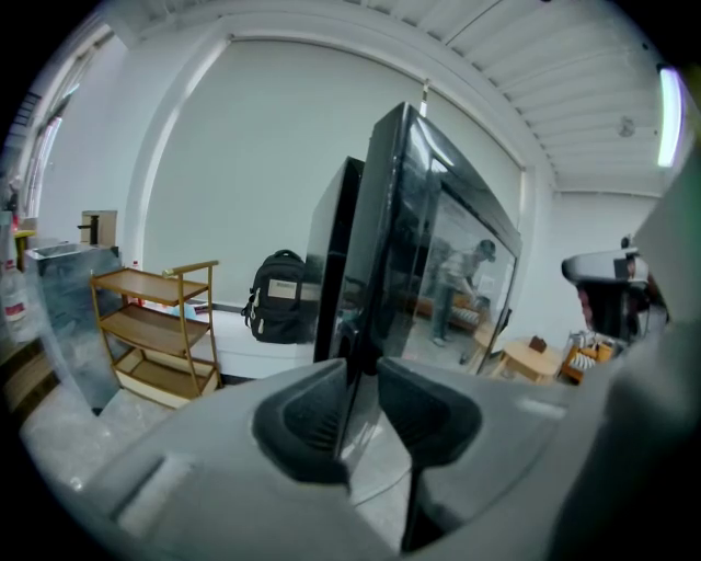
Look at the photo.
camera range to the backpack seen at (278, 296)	74.6 cm.
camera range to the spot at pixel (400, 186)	9.3 cm.
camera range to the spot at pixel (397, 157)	8.9 cm.
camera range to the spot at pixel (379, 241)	9.7 cm.
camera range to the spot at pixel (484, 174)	123.2 cm.
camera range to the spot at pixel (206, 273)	80.3 cm.
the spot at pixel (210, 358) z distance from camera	71.4 cm.
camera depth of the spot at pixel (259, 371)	81.6 cm.
